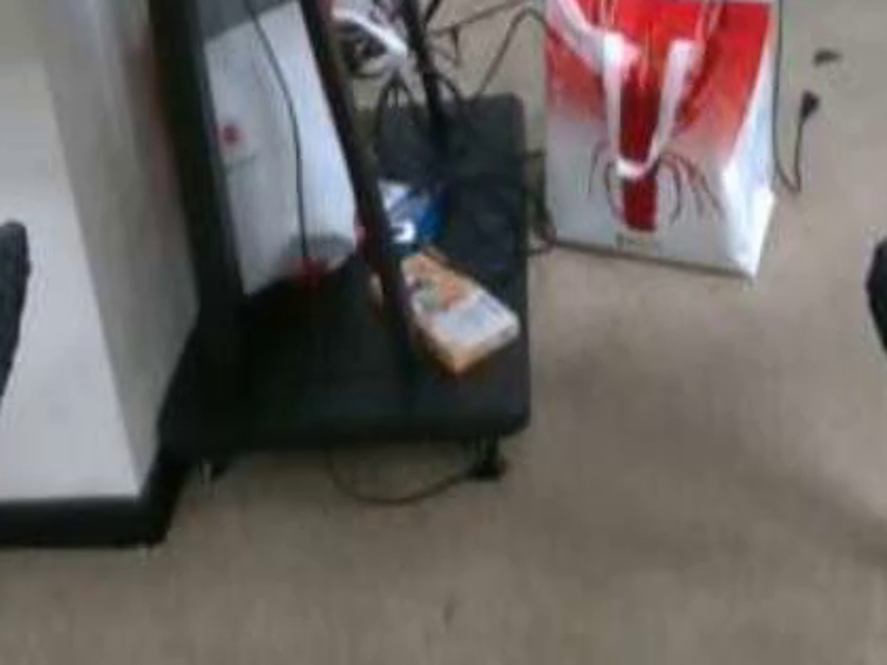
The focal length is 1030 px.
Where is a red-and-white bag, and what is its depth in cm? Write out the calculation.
Location: (661, 54)
Edges: (546, 101), (773, 106)
Size in pixels = sqrt((773 - 546)^2 + (106 - 101)^2) = 227 px
True size ≈ 28.1 cm
Distance = focal length * true size / size in pixels = 1030 * 28.1 / 227 = 127.5 cm
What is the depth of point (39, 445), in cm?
108.7
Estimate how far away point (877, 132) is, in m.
1.547
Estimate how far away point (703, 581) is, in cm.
96.2
